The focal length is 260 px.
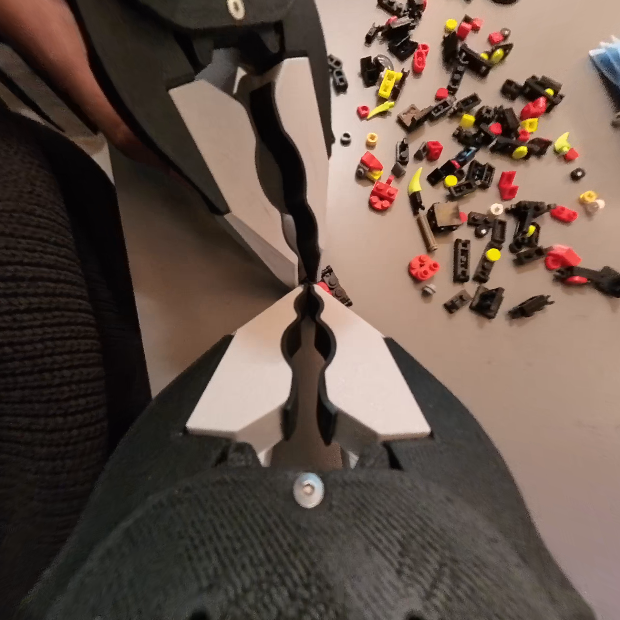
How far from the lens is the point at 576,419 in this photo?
0.514 feet

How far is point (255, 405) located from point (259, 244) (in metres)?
0.079

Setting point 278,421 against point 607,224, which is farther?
point 607,224

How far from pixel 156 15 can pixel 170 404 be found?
10.9 centimetres

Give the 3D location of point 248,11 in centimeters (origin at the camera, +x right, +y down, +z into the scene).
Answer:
(-2.1, -10.0, 8.7)

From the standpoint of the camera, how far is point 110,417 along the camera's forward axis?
0.140 m

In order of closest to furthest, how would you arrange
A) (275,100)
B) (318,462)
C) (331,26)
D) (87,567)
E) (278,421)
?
(87,567), (278,421), (275,100), (318,462), (331,26)

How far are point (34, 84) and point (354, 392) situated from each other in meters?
0.203

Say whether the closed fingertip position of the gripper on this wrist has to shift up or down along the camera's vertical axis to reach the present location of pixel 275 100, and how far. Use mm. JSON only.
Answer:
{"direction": "up", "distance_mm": 70}

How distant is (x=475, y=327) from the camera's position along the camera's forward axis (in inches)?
6.52

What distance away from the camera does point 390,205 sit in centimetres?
17.8

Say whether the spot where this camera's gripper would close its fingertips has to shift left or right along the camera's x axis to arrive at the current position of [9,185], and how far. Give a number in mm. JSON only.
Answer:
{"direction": "left", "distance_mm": 136}

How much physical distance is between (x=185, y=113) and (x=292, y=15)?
0.202 ft

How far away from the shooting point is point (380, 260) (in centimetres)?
17.2

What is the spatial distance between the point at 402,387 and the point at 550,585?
4.2cm

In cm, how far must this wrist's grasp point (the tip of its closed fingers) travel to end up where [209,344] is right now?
7.2

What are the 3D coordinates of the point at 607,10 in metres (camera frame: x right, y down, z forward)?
(0.242, -0.244, 0.211)

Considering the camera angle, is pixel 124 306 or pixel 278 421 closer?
pixel 278 421

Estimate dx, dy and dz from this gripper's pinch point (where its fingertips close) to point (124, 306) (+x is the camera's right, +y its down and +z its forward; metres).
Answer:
(-0.117, 0.012, 0.011)

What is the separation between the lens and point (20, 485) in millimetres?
106

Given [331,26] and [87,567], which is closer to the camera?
[87,567]

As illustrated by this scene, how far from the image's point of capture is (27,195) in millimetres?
121

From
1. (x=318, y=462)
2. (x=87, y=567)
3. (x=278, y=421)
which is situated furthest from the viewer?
(x=318, y=462)

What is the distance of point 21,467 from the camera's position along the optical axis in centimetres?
10.6

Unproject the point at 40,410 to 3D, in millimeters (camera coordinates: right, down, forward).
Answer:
(-113, 42, 109)

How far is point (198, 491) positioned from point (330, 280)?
0.434 feet

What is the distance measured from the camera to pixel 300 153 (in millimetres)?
119
